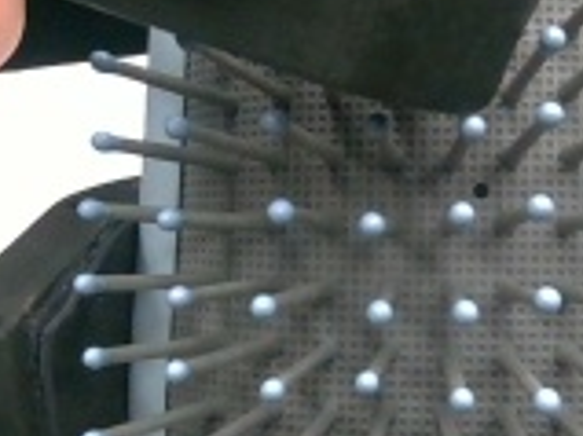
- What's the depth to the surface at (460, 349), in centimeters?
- Roughly 8.0 centimeters.
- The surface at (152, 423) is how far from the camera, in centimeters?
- It's 7.8 centimeters away.
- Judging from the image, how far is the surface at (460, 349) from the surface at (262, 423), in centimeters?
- Estimated: 2.1 centimeters.
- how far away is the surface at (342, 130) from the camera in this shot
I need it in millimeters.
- It's 78 millimeters away.
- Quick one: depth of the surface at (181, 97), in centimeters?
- It's roughly 8.0 centimeters from the lens.
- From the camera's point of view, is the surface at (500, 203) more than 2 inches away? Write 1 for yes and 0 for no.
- 1
